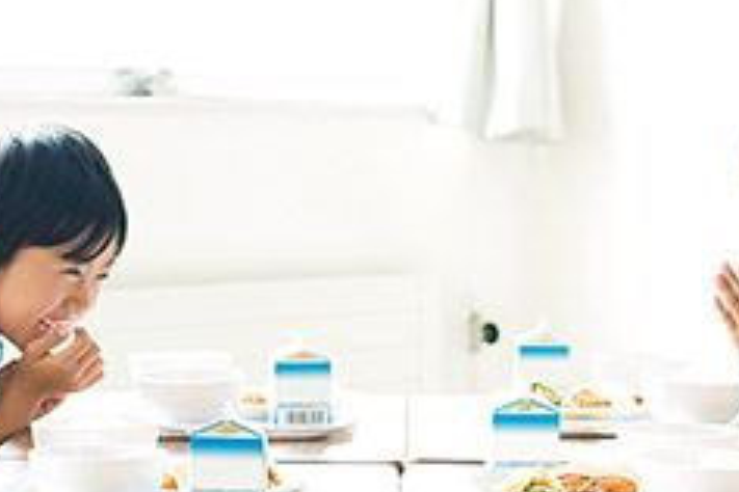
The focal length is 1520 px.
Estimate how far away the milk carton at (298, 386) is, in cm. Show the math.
Edge pixels: (301, 346), (301, 426)
Real size ≈ 9.9 cm
Size in pixels = 426 - 346 = 80 px
Depth = focal length * real size / size in pixels = 1520 * 9.9 / 80 = 188.1 cm
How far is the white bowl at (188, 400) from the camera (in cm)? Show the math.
Edge pixels: (135, 390), (241, 389)
Real size ≈ 12.8 cm
Size in pixels = sqrt((241 - 135)^2 + (390 - 389)^2) = 106 px
Depth = focal length * real size / size in pixels = 1520 * 12.8 / 106 = 183.5 cm
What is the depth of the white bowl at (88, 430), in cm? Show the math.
Edge pixels: (32, 431), (158, 431)
Real size ≈ 12.0 cm
Size in pixels = 158 - 32 = 126 px
Depth = focal length * real size / size in pixels = 1520 * 12.0 / 126 = 144.8 cm
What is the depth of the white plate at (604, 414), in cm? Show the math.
Edge pixels: (560, 415), (647, 413)
Real size ≈ 10.9 cm
Size in pixels = sqrt((647 - 560)^2 + (415 - 413)^2) = 87 px
Depth = focal length * real size / size in pixels = 1520 * 10.9 / 87 = 190.4 cm
